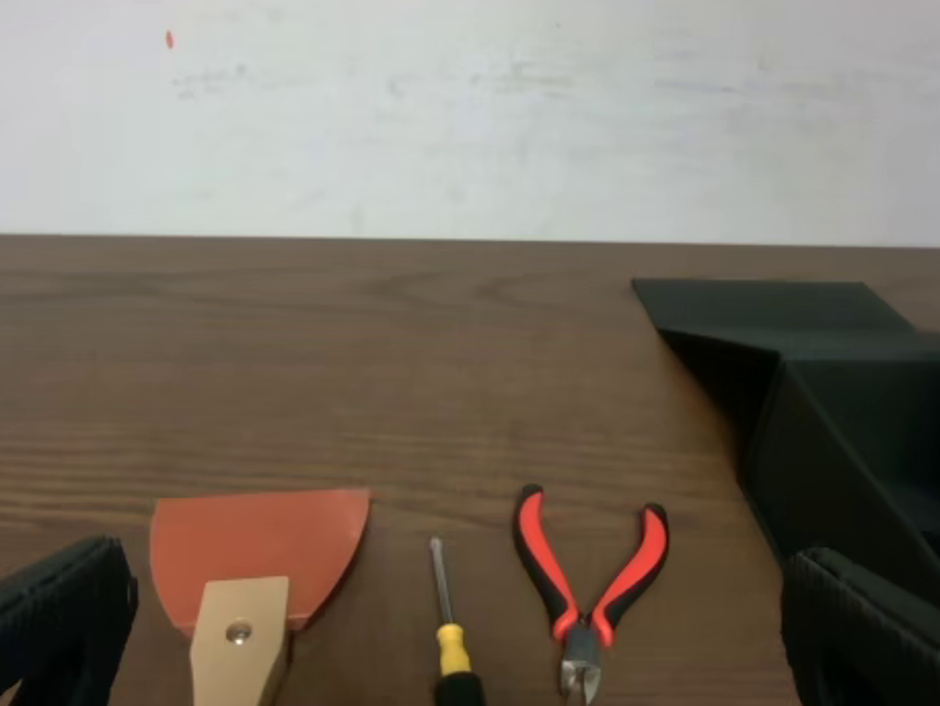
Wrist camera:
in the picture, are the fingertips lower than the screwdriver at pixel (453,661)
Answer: no
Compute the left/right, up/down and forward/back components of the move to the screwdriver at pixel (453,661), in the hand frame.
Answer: left 0.003m, down 0.148m, forward 0.103m
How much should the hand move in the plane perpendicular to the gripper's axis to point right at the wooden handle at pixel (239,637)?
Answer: left 0.086m, down 0.143m
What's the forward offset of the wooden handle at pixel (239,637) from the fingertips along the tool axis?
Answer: 0.110m
